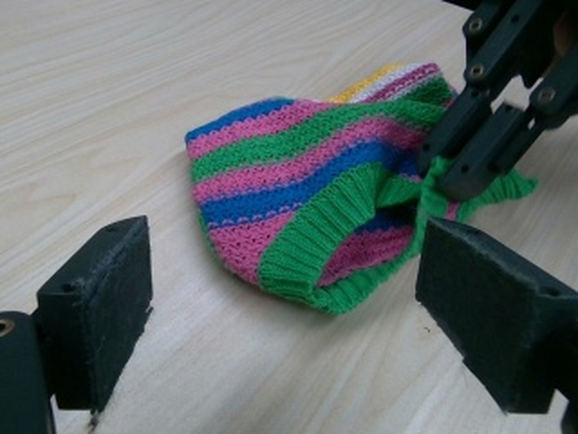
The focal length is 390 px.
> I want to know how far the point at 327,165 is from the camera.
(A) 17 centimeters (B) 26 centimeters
A
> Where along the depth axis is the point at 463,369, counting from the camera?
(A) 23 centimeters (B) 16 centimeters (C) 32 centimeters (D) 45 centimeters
B
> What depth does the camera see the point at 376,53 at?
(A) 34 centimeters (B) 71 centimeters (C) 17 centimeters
A
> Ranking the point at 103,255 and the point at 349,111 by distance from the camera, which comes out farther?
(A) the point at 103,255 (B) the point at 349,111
B
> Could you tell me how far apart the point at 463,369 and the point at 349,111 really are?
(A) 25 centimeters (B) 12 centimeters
B
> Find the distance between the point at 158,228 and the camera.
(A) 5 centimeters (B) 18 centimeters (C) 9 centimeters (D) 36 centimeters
B
